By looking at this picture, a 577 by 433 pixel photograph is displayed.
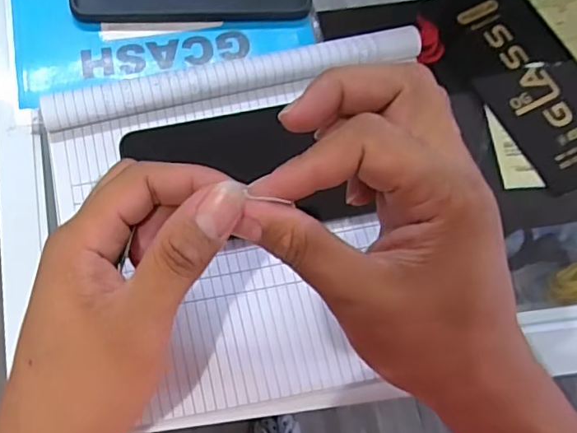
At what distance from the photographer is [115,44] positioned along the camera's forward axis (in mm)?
367

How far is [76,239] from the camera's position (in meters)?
0.211

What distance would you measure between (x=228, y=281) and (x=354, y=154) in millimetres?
148

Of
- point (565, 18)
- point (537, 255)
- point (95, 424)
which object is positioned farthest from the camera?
point (537, 255)

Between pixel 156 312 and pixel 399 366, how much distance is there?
0.097 meters

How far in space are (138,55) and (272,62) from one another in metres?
0.094

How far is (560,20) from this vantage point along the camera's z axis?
1.419ft

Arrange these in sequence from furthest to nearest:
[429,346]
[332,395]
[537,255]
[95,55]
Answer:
[537,255]
[95,55]
[332,395]
[429,346]

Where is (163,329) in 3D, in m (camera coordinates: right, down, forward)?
(-0.047, 0.042, 0.202)

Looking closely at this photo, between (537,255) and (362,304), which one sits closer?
(362,304)

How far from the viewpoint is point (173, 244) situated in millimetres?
203

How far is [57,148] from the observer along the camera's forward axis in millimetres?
333

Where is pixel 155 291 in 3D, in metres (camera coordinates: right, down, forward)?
(-0.050, 0.028, 0.200)

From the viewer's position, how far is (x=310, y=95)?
0.761 ft

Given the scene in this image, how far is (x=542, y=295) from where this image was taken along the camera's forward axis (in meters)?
0.642

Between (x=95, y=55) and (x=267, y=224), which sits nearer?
(x=267, y=224)

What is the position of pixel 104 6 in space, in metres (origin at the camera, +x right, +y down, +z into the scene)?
(-0.129, -0.148, 0.369)

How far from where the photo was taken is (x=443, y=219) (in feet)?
0.706

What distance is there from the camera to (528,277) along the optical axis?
647mm

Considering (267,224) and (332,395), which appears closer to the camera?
(267,224)

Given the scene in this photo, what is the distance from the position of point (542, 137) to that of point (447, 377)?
0.235 meters

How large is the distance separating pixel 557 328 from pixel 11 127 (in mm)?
362

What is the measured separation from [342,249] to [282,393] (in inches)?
5.37
